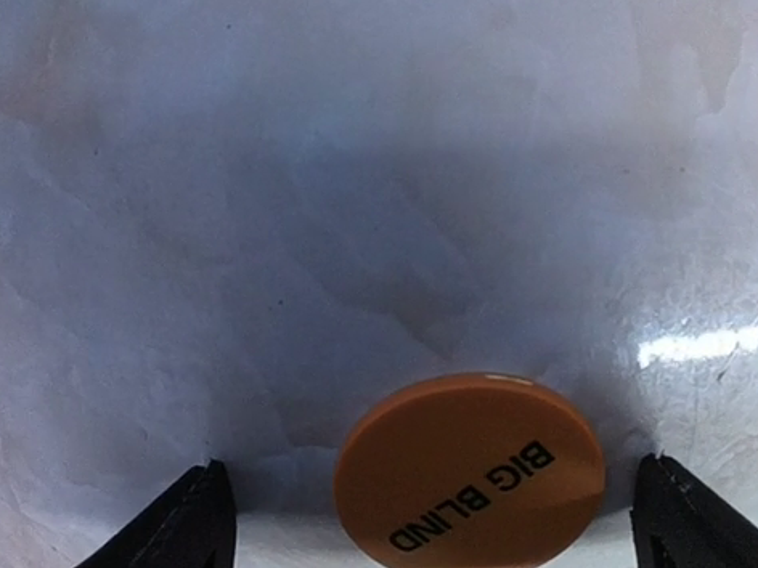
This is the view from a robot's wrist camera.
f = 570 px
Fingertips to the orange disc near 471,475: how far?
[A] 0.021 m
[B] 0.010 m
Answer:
B
